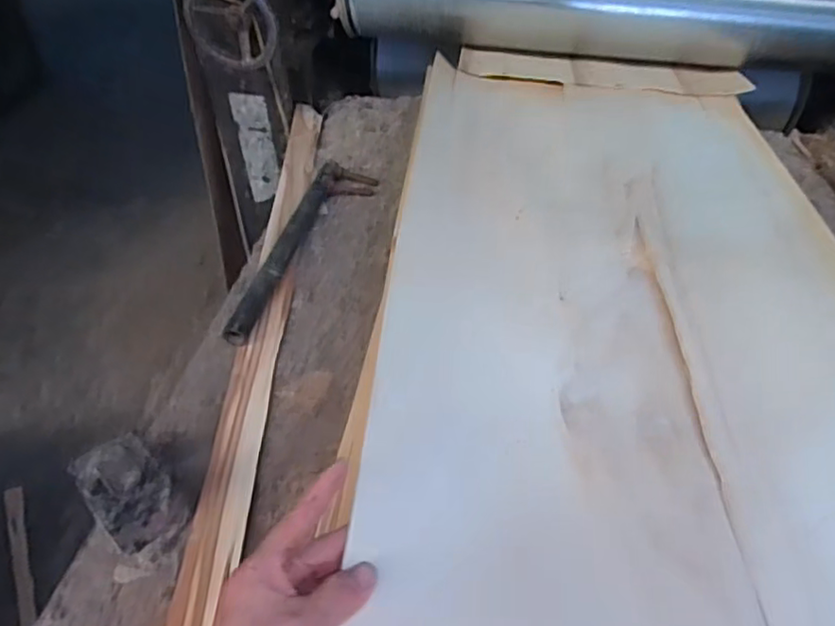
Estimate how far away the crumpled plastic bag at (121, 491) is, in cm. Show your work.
Edges: (101, 443), (165, 554)
Actual span ≈ 13.6 cm
Span in the image = √((165 − 101)² + (554 − 443)²) = 128 px
Focal length ≈ 590 px
Depth = focal length × actual span / span in the image = 590 × 13.6 / 128 = 62.7 cm
